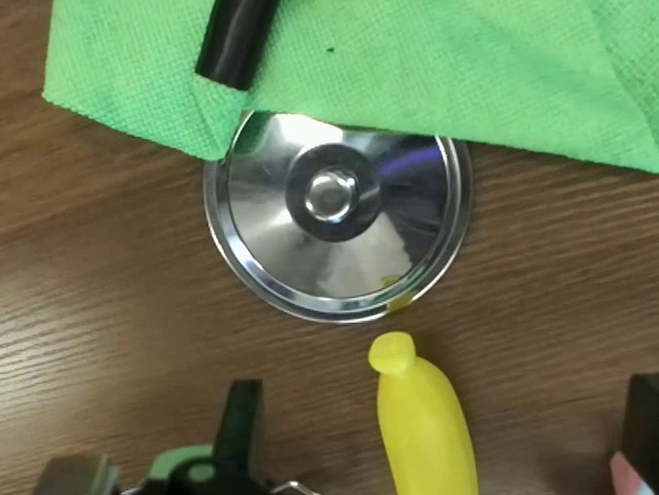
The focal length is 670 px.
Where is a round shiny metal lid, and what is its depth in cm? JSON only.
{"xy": [335, 227], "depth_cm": 24.3}
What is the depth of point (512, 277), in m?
0.238
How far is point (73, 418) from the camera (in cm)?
29.5
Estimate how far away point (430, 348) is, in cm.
25.2
